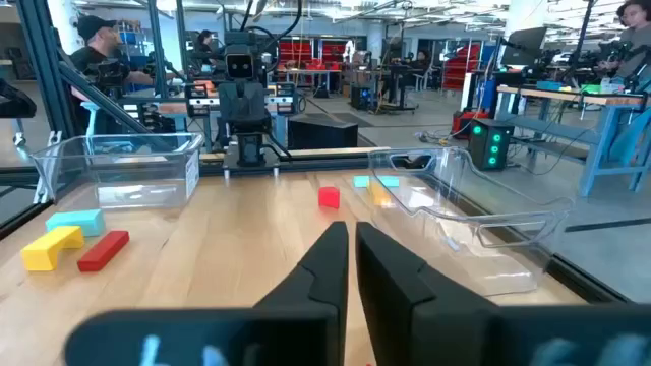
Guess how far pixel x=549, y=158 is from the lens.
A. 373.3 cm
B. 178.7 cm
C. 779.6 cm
A. 373.3 cm
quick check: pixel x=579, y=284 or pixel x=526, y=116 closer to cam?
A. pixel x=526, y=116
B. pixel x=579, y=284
B. pixel x=579, y=284
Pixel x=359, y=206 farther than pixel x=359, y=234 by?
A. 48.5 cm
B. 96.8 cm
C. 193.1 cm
A. 48.5 cm
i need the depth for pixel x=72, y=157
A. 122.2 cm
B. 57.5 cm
B. 57.5 cm
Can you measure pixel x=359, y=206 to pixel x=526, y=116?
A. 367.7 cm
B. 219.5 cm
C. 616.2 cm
A. 367.7 cm
